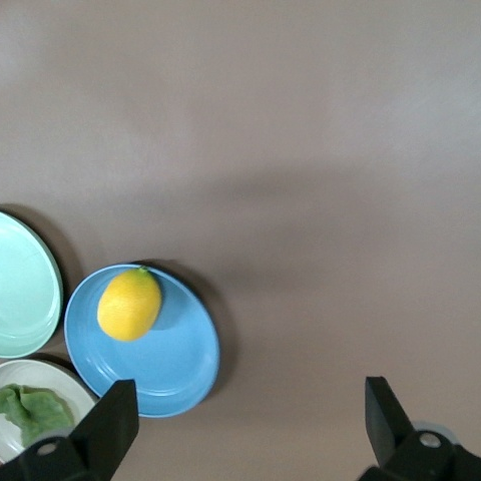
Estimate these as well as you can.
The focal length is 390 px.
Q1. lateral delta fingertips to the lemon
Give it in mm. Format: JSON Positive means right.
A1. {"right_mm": -147}

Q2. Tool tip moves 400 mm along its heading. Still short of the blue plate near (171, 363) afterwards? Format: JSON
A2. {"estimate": false}

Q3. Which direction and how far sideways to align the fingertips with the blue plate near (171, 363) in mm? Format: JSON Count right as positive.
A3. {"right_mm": -118}

